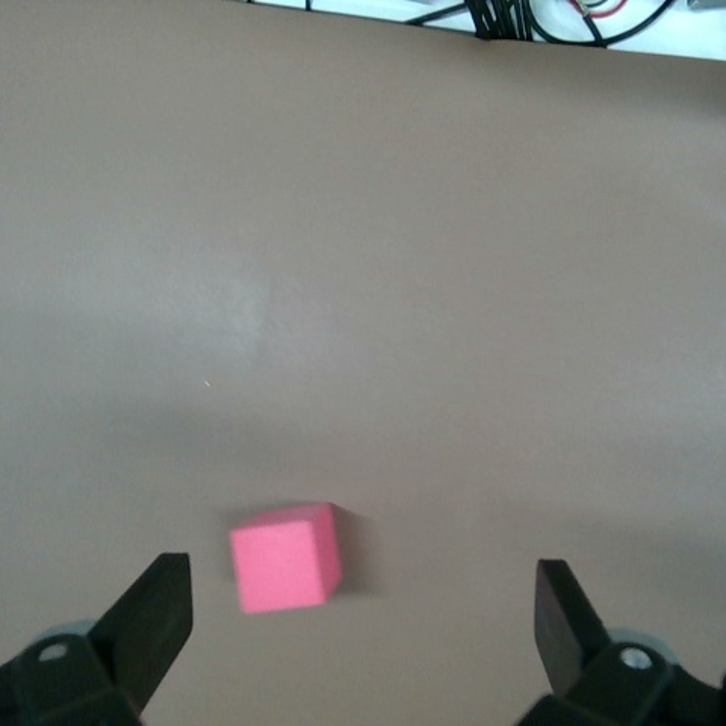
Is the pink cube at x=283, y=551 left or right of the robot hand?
left

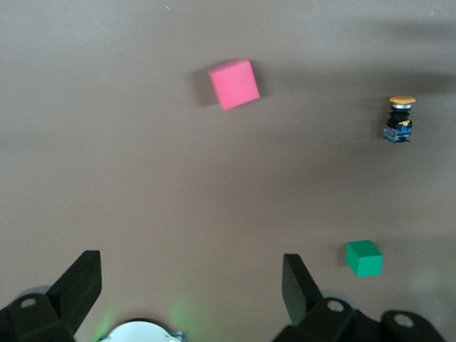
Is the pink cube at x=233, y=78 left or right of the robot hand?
right

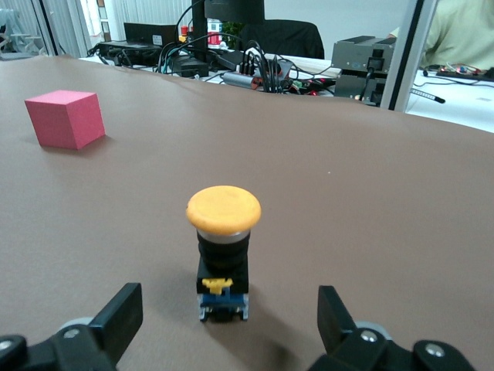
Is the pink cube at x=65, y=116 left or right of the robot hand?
left

